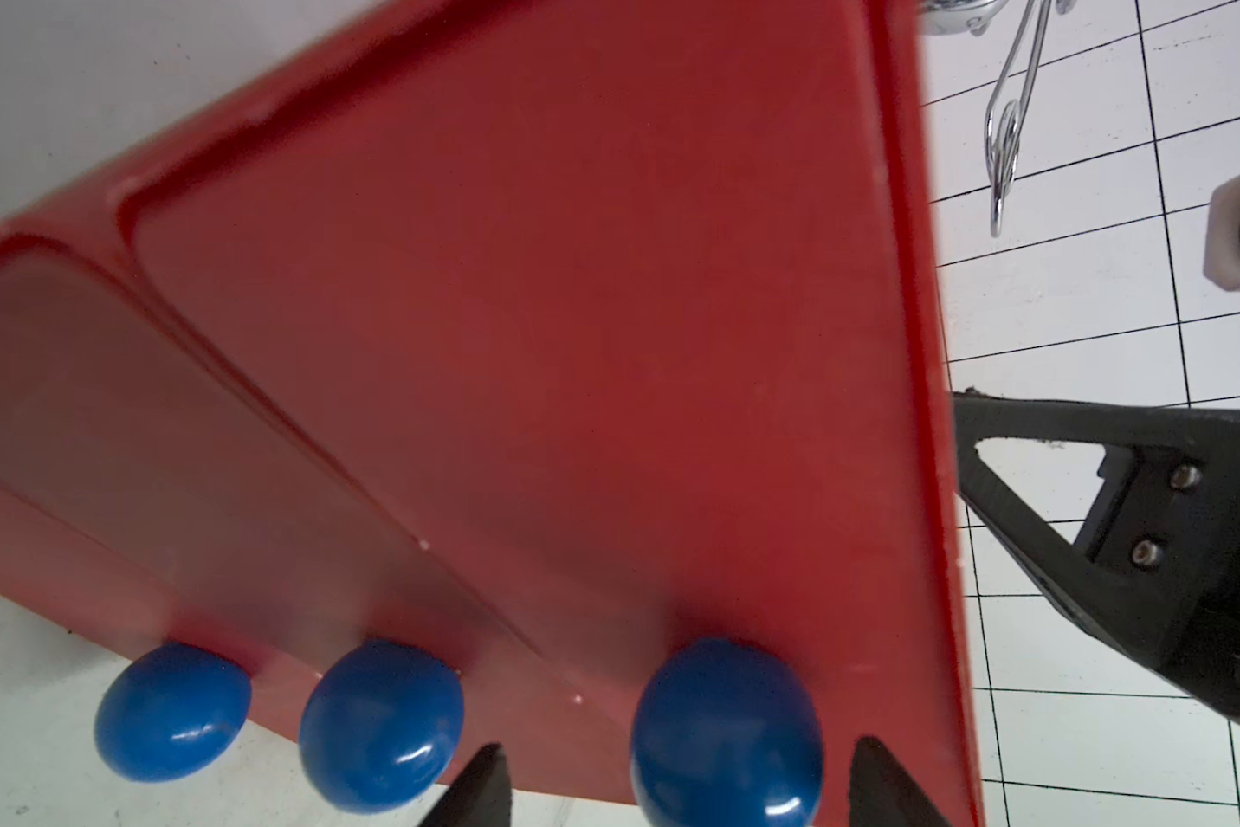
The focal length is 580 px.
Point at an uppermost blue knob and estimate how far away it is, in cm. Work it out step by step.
Position in the image: (727, 720)
Opposite edges: (631, 755), (823, 755)
Span in pixels = 823 − 631 = 192 px
Real span ≈ 2.8 cm
Depth = focal length × real span ÷ span in pixels = 580 × 2.8 ÷ 192 = 8.5 cm
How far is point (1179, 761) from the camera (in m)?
0.47
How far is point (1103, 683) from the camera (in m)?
0.49
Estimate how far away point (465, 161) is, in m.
0.04
